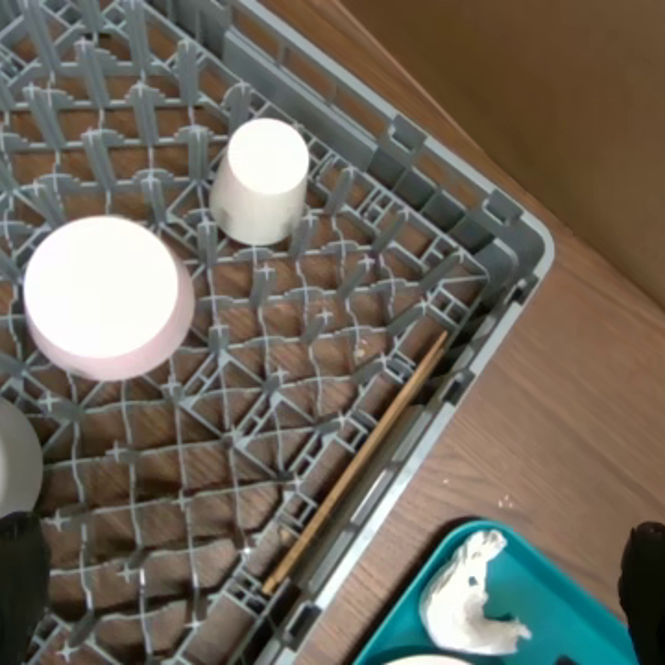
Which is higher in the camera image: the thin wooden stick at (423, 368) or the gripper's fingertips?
the thin wooden stick at (423, 368)
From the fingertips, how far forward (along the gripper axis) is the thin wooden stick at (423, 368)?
37.4 centimetres
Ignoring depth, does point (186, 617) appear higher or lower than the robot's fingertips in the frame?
lower
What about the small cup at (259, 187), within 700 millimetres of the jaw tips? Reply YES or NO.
YES
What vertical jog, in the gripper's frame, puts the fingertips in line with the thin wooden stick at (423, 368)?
17.8 centimetres down
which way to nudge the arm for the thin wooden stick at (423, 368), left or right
right
